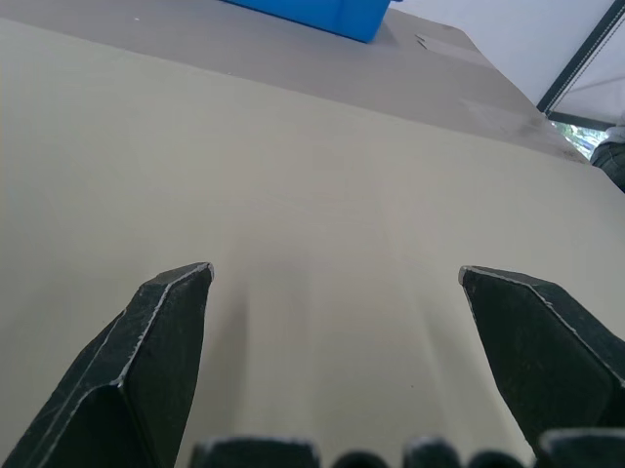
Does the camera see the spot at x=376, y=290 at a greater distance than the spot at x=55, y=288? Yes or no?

Yes

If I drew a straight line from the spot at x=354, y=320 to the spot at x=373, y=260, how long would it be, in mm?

Just about 34 mm.

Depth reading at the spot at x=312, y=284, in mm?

Around 149 mm.

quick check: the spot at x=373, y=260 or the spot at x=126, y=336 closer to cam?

It's the spot at x=126, y=336.

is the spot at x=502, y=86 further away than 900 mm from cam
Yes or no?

No

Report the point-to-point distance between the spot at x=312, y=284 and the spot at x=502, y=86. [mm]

It's about 445 mm.

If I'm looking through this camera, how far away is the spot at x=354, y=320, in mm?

Close to 142 mm.

